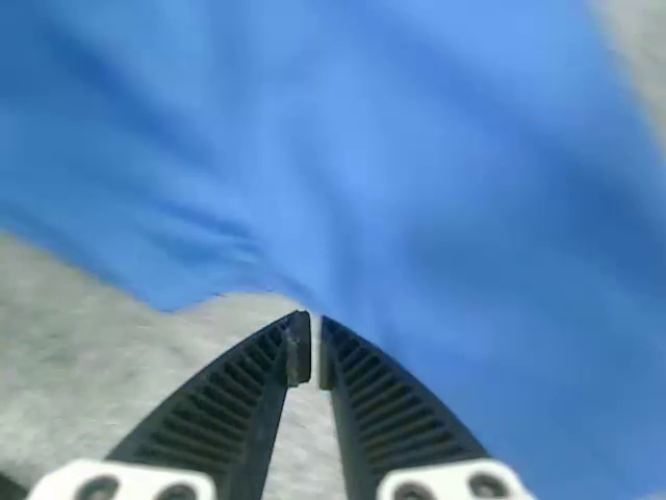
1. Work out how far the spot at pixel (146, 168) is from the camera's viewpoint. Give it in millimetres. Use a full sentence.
The spot at pixel (146, 168) sits 173 millimeters from the camera.
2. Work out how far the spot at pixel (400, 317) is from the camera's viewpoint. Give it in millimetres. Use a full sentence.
The spot at pixel (400, 317) sits 199 millimeters from the camera.
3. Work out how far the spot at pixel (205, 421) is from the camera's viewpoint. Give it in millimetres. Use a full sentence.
The spot at pixel (205, 421) sits 90 millimeters from the camera.
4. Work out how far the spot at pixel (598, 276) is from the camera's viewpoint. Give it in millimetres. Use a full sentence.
The spot at pixel (598, 276) sits 190 millimeters from the camera.
